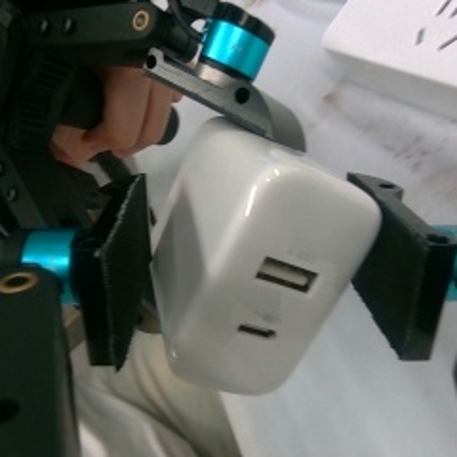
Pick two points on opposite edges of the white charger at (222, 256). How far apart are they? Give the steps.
True size ~ 5.0 cm
Endpoints: (159, 224), (329, 310)
Size in pixels = sqrt((329 - 159)**2 + (310 - 224)**2) = 191 px
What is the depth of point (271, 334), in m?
0.10
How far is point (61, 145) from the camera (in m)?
0.18
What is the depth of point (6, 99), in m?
0.14
